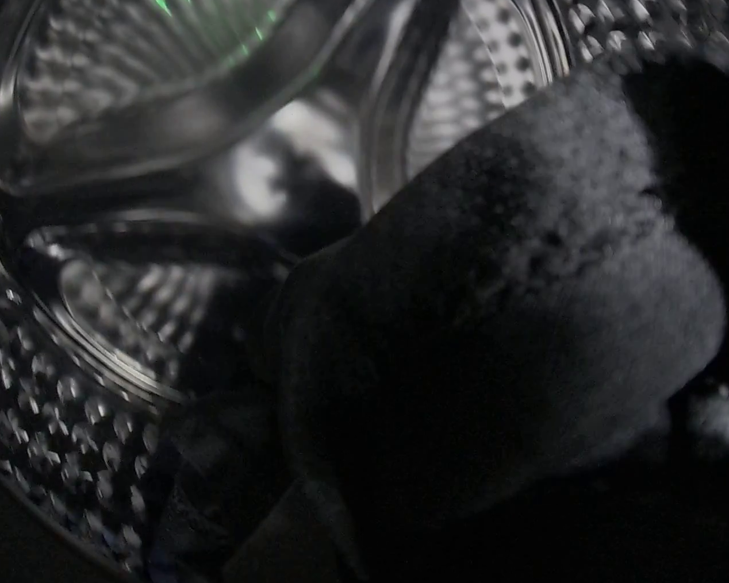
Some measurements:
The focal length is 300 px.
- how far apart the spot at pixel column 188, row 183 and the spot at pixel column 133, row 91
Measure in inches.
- 2.5 inches.
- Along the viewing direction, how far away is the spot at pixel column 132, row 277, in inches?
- 7.9 inches.
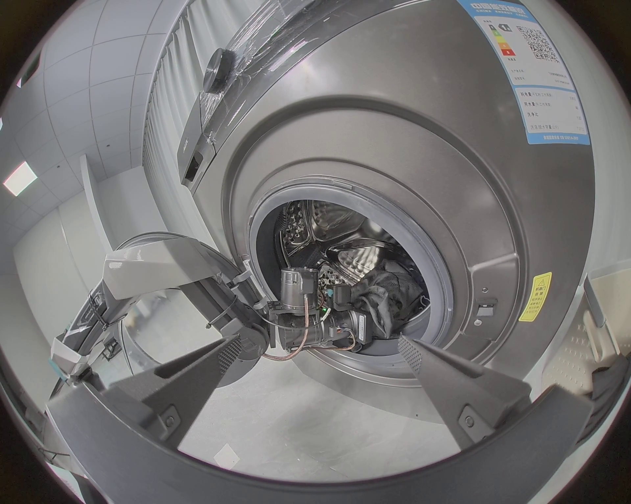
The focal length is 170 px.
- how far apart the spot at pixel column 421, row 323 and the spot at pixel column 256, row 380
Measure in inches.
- 29.0 inches.
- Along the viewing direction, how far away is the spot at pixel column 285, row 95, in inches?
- 4.6 inches.
